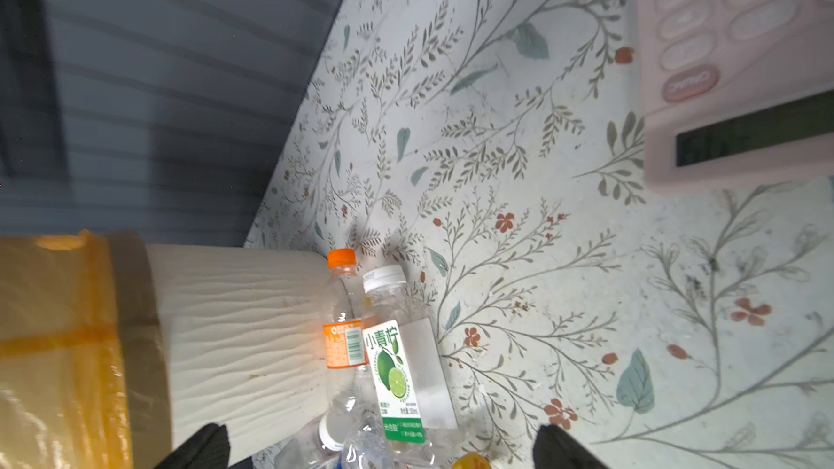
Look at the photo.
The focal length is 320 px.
1. The pink calculator: how do the jaws need to move on all three axes to get there? Answer in cm. Round it.
right by 15 cm, up by 10 cm, forward by 8 cm
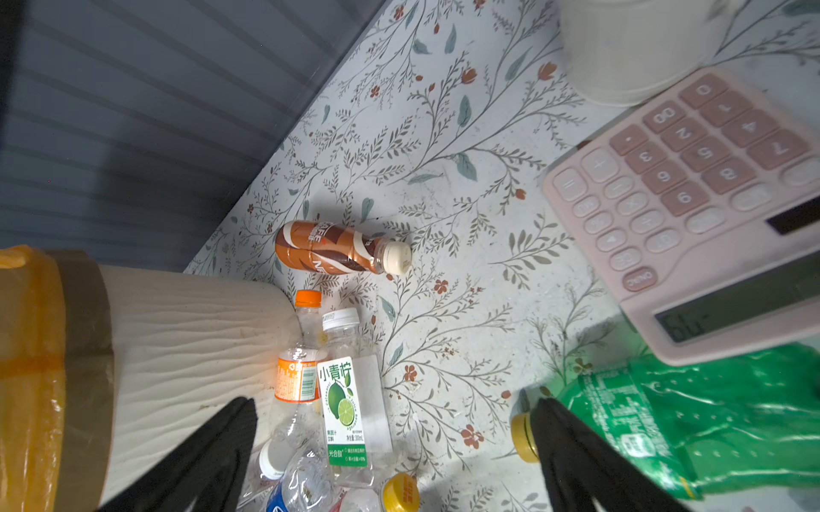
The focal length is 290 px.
2. The crushed green bottle at x=716, y=425: how do the jaws need to move on all three axes to get there? Answer in cm. Round it.
right by 17 cm, down by 5 cm, forward by 3 cm
